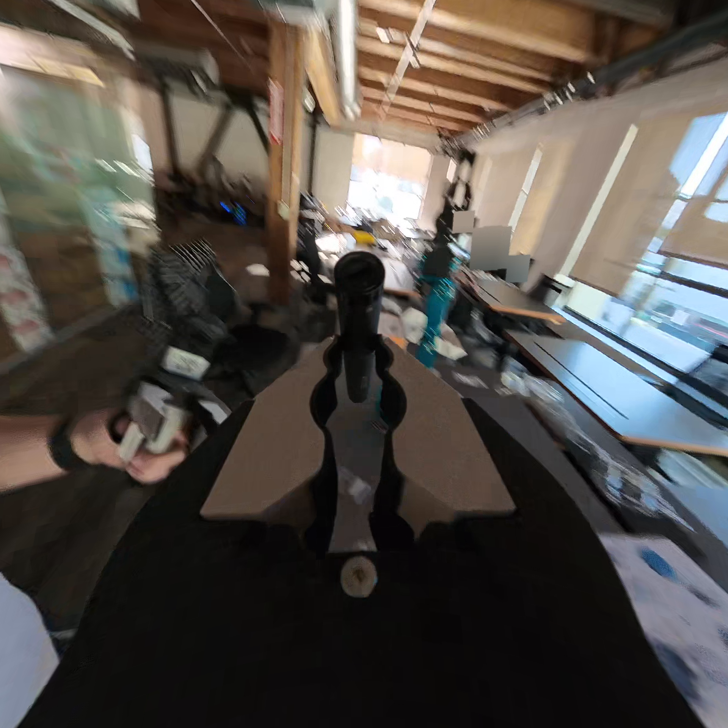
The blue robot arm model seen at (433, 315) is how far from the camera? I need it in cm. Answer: 47.5 cm
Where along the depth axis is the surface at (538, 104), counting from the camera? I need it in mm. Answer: 4545 mm
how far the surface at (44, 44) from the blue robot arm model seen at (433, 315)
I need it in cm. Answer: 368.7 cm
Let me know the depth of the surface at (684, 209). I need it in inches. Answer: 128.2 in
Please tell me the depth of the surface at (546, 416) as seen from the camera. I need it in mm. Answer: 738 mm
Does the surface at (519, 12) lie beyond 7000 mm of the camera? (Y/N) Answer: N
